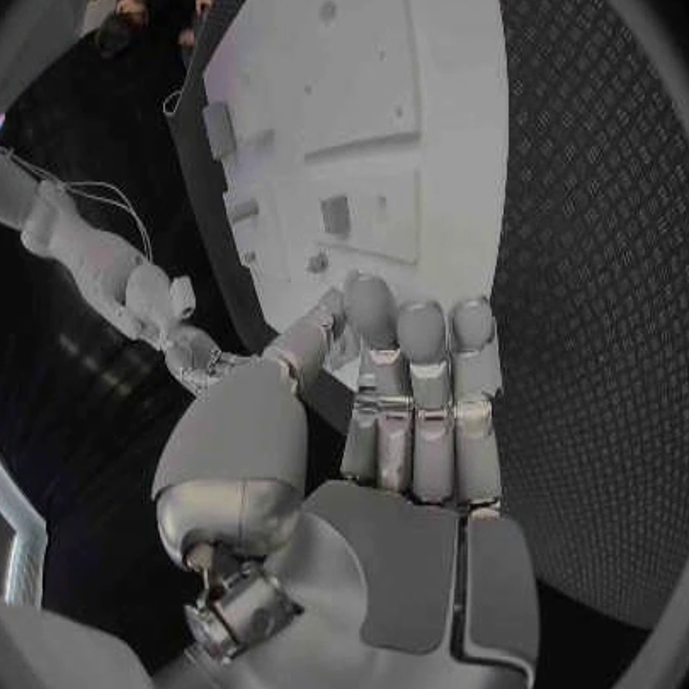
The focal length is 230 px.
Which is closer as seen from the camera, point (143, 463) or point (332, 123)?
point (332, 123)

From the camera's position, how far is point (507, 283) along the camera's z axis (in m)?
0.12

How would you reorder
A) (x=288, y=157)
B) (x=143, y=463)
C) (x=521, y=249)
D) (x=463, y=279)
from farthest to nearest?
(x=143, y=463) → (x=288, y=157) → (x=463, y=279) → (x=521, y=249)

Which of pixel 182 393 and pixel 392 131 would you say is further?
pixel 182 393

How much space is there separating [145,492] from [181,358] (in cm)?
100.4

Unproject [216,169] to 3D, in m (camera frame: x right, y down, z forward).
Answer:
(-0.220, -0.248, 0.319)

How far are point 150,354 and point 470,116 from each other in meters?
1.53

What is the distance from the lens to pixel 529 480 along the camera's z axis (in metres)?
0.15

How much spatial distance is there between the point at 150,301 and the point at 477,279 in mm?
422

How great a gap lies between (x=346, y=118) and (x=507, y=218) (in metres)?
0.12

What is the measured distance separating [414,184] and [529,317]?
0.10 m

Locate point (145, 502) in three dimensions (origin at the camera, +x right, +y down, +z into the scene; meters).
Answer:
(-0.925, 0.592, 0.719)

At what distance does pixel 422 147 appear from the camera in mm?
114

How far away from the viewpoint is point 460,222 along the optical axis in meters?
0.12

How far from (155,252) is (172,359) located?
2.833ft

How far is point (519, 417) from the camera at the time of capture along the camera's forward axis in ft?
0.47

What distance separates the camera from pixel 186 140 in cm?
37.0

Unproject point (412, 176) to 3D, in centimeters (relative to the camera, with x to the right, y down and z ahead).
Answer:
(4.1, -8.1, 12.1)

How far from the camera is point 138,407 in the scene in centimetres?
106.6

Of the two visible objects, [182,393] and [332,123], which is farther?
[182,393]

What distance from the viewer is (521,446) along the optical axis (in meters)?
0.15

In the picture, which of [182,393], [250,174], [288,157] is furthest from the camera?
[182,393]

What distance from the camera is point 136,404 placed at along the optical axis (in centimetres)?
105.3
